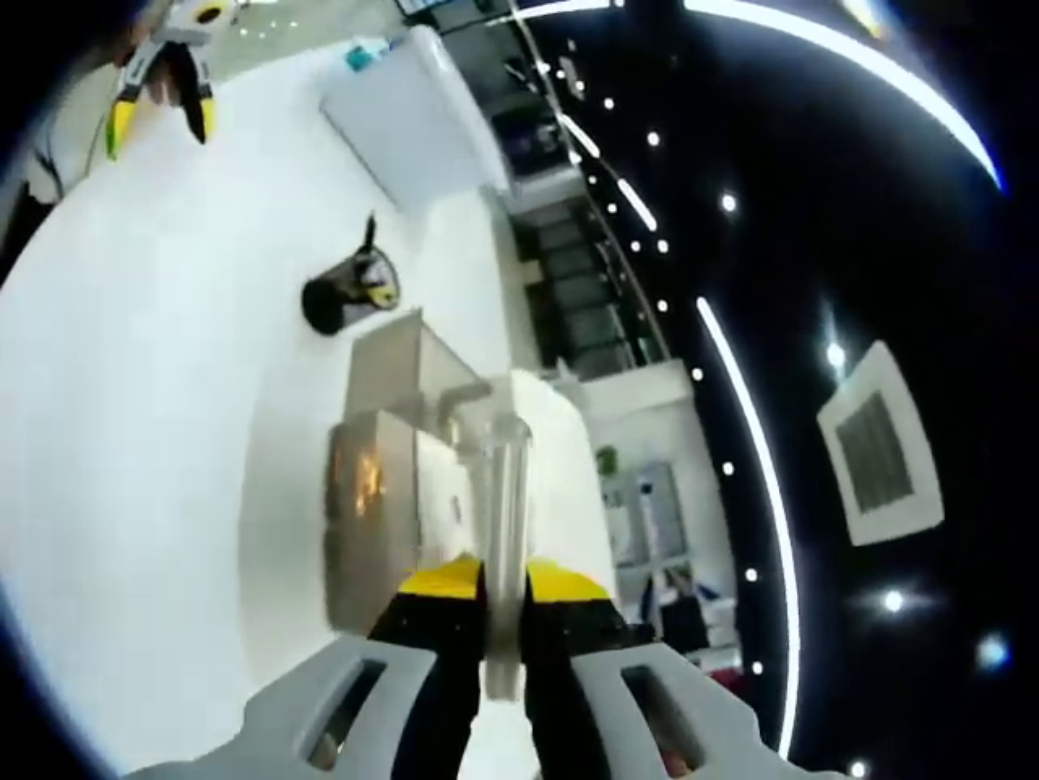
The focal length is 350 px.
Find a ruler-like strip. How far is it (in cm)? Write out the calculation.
Position in the image: (504, 537)
Endpoints: (484, 555), (527, 557)
Apparent span = √((527 − 484)² + (557 − 555)²) = 43 px
Physical span ≈ 1.2 cm
Depth = focal length × physical span / apparent span = 350 × 1.2 / 43 = 9.8 cm
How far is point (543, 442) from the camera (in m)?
0.296
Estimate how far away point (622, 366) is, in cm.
514.5
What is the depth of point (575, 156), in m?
5.081
